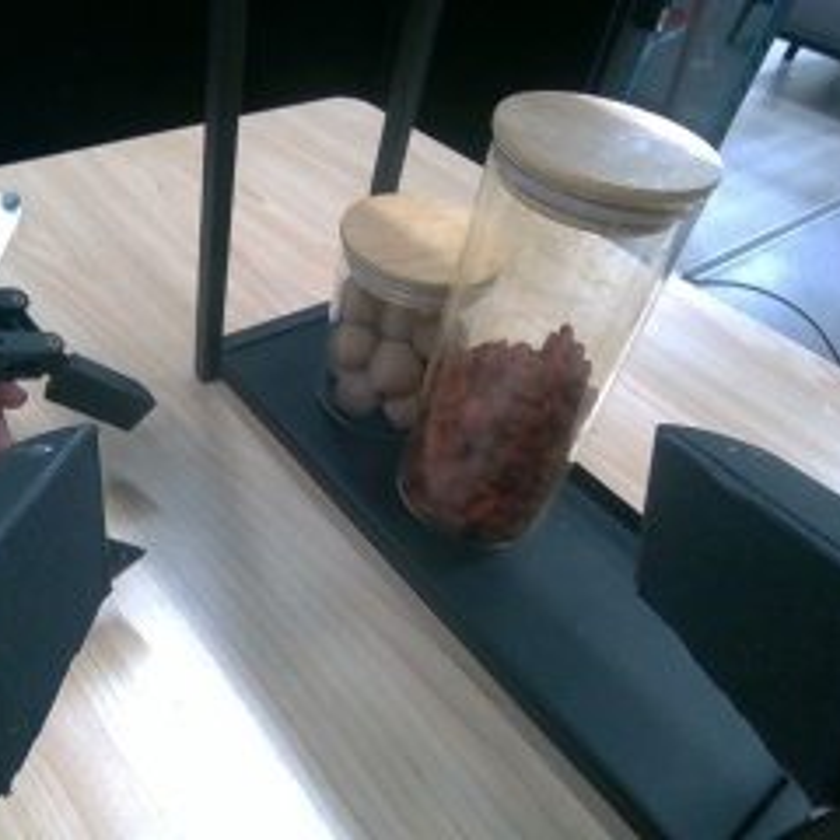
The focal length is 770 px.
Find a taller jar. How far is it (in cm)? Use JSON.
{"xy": [551, 316], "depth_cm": 23.1}
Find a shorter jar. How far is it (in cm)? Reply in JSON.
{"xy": [386, 316], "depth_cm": 30.1}
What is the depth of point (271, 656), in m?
0.27
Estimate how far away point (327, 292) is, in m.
0.44
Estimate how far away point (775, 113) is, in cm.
257.4
